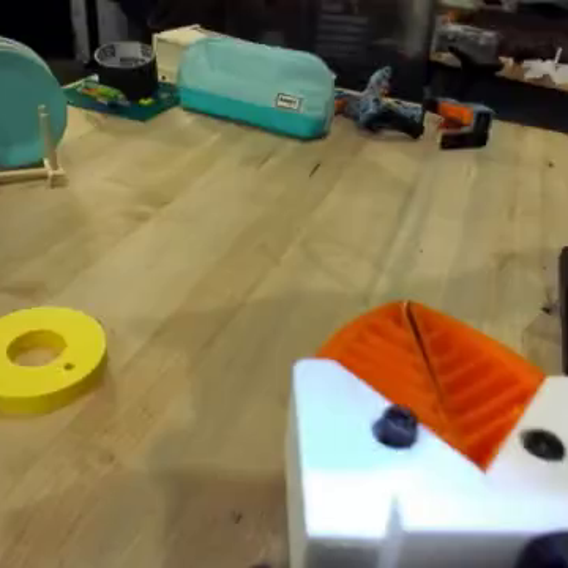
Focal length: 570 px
depth to the teal case at (257, 79) - 766 mm
range the white holder at (54, 172) to the rack at (19, 179) - 38 mm
gripper opening for the teal case at (257, 79) - 108 mm
